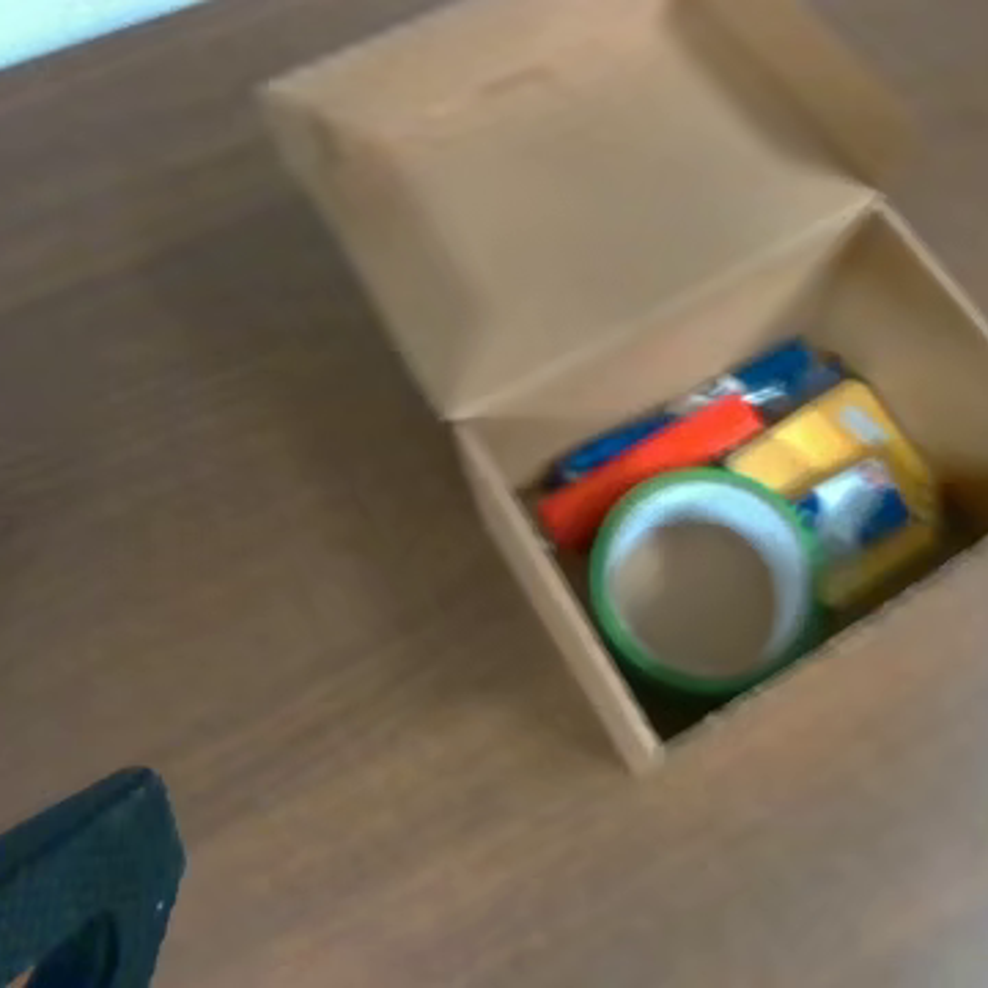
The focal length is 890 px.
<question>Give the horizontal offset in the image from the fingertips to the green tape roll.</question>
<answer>right: 3.8 cm</answer>
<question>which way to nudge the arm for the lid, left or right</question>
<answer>left</answer>
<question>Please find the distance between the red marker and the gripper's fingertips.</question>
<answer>29.9 cm</answer>
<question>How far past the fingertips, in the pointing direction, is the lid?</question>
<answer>31.1 cm</answer>
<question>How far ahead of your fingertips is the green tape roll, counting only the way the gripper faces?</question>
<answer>27.6 cm</answer>
